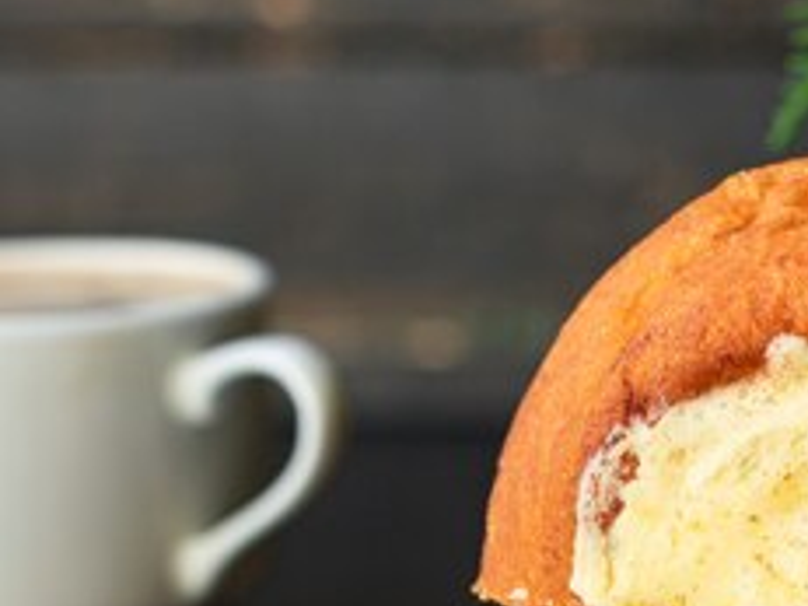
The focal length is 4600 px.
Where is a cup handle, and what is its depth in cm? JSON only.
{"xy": [299, 464], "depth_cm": 64.5}
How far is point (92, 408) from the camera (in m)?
0.622
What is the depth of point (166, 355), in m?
0.628
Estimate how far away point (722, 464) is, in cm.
50.3
